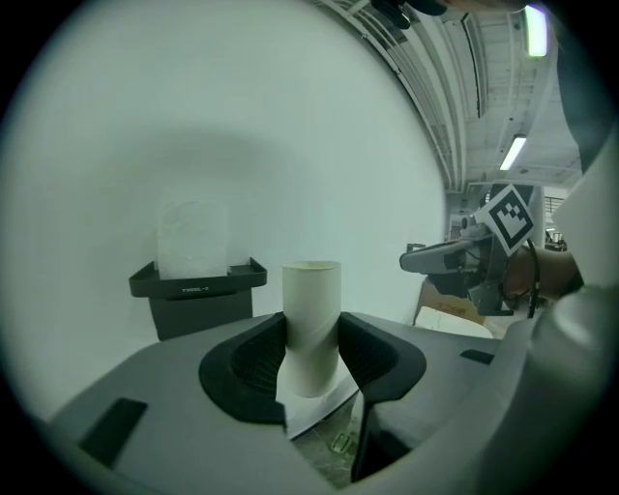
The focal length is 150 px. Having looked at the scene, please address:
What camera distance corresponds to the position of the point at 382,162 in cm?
58.2

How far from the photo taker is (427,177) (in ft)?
4.213

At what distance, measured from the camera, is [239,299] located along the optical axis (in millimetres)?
180

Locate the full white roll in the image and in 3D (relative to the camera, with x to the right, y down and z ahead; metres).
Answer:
[192,238], at (-0.173, -0.013, 0.181)

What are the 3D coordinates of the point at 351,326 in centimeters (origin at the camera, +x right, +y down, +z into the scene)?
(2.5, 4.8, 8.0)

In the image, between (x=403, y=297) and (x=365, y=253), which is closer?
(x=365, y=253)

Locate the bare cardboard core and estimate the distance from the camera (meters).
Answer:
(312, 318), 0.085 meters

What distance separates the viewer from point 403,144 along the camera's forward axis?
30.63 inches

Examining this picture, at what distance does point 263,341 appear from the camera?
7.1 cm

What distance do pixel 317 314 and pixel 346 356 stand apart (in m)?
0.038

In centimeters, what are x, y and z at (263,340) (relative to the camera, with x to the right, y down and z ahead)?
(-2.6, 5.2, 7.1)

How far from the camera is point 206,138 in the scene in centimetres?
18.8

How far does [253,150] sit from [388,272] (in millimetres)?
786

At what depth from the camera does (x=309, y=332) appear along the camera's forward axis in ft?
0.282

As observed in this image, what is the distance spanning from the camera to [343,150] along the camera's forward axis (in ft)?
1.350

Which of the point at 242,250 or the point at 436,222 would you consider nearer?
the point at 242,250

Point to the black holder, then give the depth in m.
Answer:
[198,289], 0.144 m

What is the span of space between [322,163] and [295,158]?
0.292ft

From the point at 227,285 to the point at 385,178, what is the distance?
0.737 meters

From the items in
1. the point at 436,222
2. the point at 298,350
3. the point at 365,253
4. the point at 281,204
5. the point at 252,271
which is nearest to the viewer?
the point at 298,350
